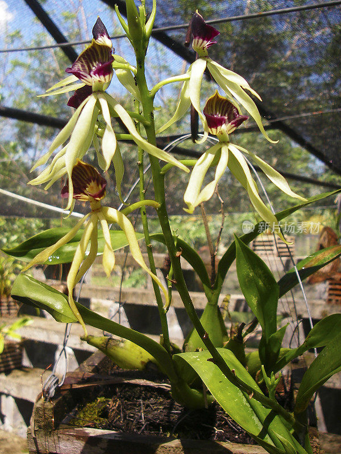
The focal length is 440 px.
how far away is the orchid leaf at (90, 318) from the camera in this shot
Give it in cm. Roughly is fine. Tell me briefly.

Roughly 36 centimeters from the viewpoint.

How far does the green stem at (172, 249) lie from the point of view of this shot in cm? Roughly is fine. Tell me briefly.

34 centimeters.

